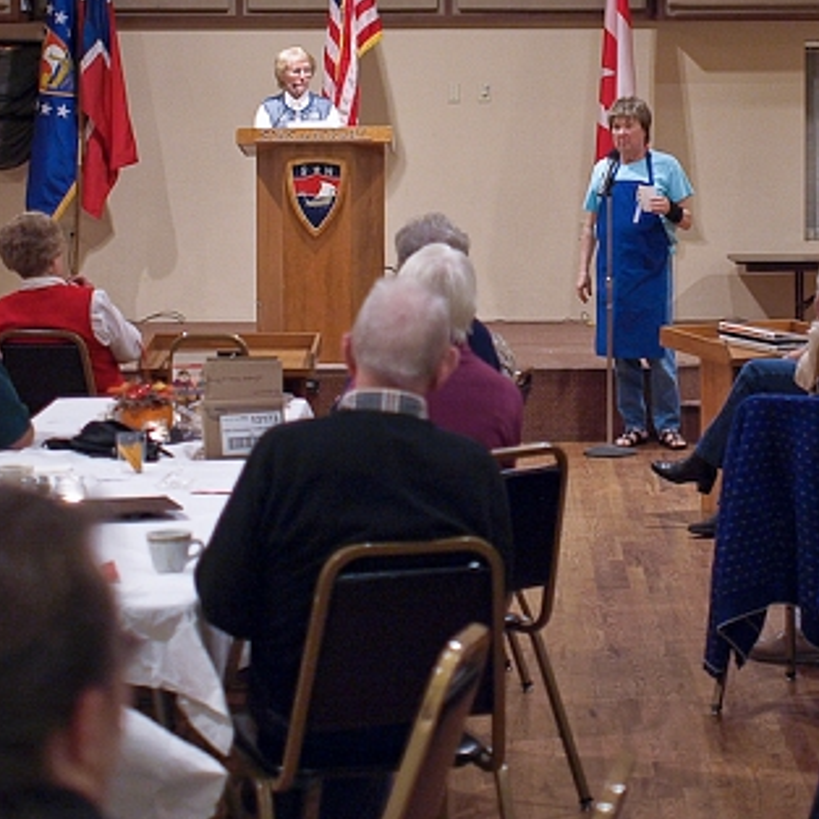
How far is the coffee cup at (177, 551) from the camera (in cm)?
343.4
